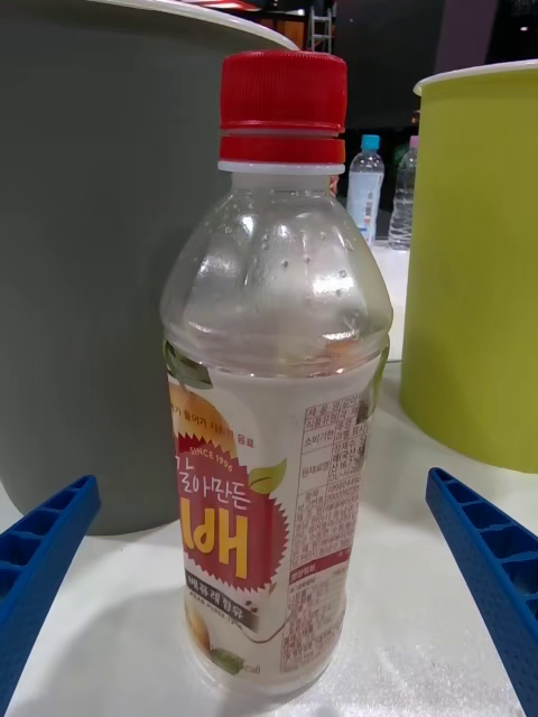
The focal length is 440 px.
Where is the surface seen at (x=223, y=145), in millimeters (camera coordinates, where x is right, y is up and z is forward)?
(-11, 52, 106)

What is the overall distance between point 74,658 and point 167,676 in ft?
0.131

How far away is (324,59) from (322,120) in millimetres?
12

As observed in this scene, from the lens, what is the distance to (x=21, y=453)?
21.2 cm

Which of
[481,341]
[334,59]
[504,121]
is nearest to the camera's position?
[334,59]

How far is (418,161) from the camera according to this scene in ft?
0.947

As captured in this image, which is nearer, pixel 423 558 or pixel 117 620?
pixel 117 620

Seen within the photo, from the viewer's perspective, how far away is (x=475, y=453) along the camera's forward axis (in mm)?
304

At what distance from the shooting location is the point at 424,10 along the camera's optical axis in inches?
120.03

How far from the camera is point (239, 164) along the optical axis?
0.335 feet

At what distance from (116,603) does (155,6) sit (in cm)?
23.0

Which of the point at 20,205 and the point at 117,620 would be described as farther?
the point at 117,620

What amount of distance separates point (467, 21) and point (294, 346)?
12.914 ft

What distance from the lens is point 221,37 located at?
0.142 metres

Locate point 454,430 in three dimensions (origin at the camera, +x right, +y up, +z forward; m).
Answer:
(0.131, -0.049, 0.309)

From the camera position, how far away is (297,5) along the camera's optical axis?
7.468ft

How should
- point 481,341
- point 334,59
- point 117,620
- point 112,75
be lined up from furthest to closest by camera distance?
point 481,341
point 117,620
point 112,75
point 334,59

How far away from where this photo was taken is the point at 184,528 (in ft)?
0.483

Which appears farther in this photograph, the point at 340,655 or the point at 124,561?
the point at 124,561

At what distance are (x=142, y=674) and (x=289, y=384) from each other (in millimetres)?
149

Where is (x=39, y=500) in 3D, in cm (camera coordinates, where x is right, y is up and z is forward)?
(-11.9, -7.3, 22.8)

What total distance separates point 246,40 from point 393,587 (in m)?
0.239

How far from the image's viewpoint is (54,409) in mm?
191
